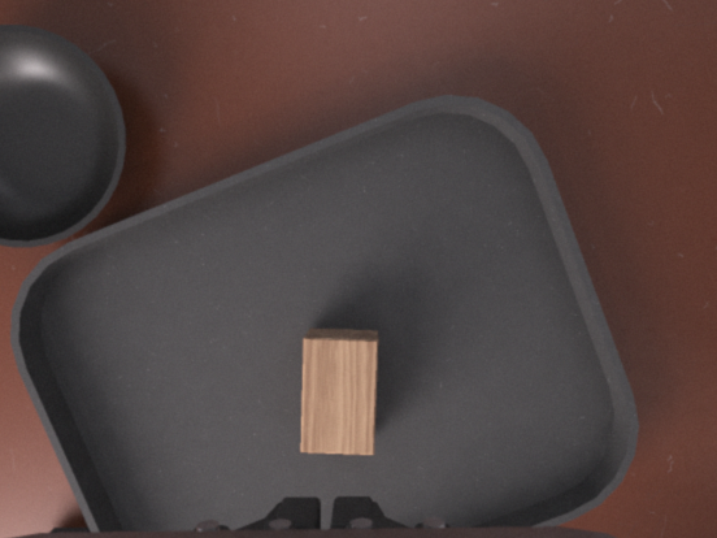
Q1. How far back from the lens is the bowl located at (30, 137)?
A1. 11.0 in

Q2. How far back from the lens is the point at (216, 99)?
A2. 11.0 in

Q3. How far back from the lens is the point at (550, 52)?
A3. 10.8 in

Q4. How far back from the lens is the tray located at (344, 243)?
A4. 11.0 in

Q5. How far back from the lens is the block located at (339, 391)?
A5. 10.1 in

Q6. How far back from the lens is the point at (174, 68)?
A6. 11.0 in

